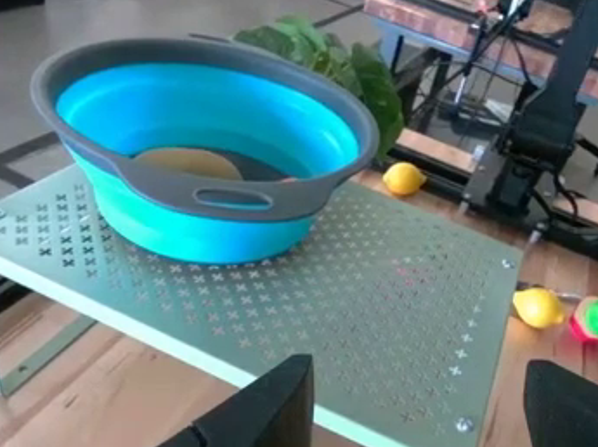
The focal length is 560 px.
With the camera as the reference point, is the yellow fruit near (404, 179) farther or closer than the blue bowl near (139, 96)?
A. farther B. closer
A. farther
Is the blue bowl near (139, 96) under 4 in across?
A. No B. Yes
A. No
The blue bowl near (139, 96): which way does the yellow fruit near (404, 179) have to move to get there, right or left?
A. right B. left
B. left
